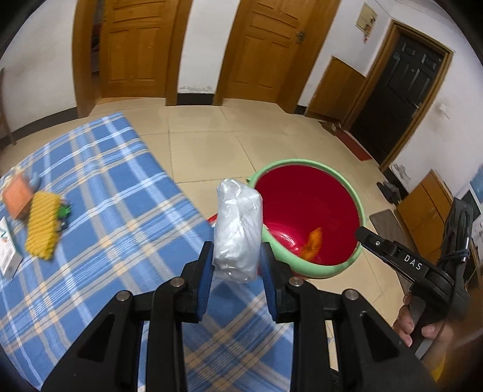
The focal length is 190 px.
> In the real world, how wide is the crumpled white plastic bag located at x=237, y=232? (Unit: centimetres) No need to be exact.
3 centimetres
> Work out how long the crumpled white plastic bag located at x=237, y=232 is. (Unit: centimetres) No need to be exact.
7 centimetres
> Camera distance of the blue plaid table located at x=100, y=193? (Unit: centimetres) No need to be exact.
20 centimetres
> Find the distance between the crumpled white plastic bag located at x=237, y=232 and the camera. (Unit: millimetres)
115 millimetres
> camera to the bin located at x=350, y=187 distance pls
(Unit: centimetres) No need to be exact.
35 centimetres
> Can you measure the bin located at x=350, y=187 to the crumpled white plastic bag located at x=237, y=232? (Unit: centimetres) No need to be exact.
34 centimetres
